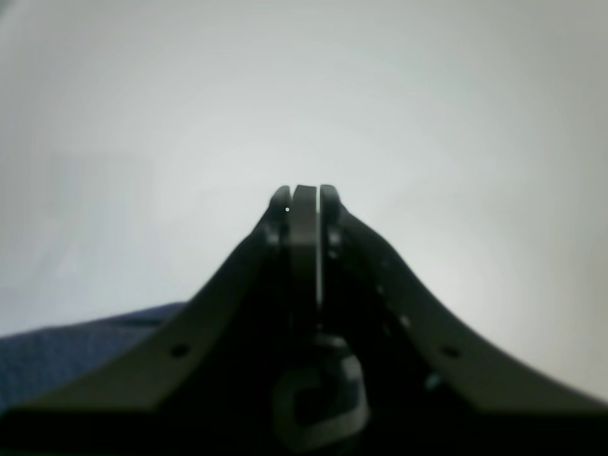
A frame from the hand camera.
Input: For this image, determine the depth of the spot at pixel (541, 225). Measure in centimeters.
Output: 11.7
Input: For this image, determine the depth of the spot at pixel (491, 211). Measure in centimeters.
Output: 12.2
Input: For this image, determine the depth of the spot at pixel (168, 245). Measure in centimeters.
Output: 14.1
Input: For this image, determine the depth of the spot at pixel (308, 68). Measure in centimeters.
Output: 15.0
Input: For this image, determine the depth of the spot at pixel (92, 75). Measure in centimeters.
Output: 16.8
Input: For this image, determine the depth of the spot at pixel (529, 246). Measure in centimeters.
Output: 11.7
